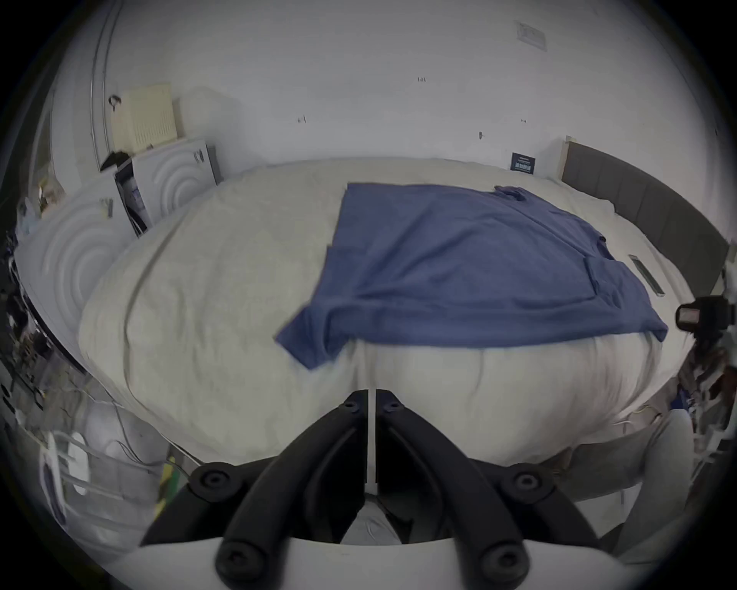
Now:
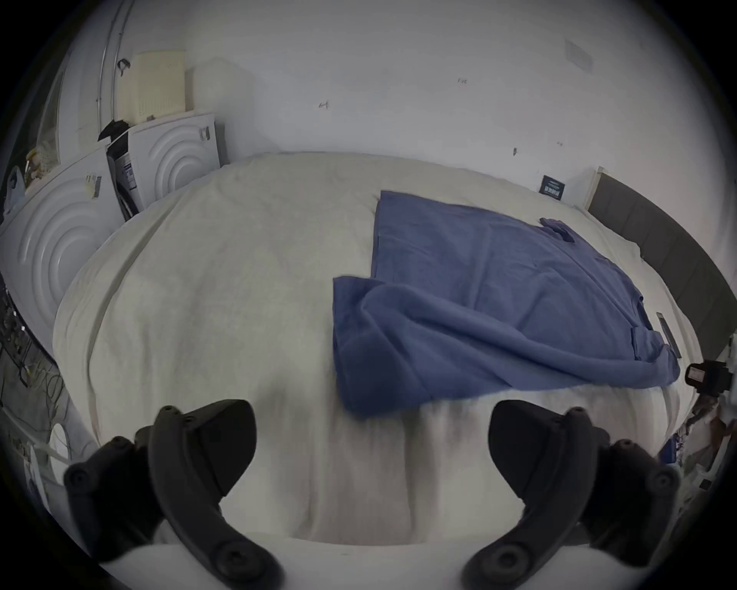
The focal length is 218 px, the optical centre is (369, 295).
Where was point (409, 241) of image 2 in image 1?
[365, 214]
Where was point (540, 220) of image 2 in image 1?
[495, 187]
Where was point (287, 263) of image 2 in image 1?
[279, 238]
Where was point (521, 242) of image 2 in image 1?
[464, 204]
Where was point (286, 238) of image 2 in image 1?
[277, 224]
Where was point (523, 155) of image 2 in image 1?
[489, 138]
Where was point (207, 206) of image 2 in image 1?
[213, 214]
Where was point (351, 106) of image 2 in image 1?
[326, 116]
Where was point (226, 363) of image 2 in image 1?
[240, 293]
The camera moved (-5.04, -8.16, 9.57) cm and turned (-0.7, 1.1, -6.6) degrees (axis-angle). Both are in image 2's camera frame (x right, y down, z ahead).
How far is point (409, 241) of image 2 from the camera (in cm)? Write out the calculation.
In image 1: (365, 214)
Lens distortion: small
Corrected for the turn = (365, 214) rotated by (0.7, -1.1, 6.6) degrees = (370, 211)
Shift in x = 370 − 409 = -39 px
Pixels from centre = 370 − 369 = 1 px
Depth = (focal length × move right − pixels from centre × move ahead) ÷ shift = (218 × (-5.04) − 1 × 9.57) ÷ (-39) = (-1098.72 − 9.57) ÷ (-39) = -1108.29 ÷ (-39) = 28.4 cm
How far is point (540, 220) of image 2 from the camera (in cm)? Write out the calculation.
In image 1: (495, 187)
Lens distortion: too large to triangulate
Depth by eye ≈ 44.1 cm
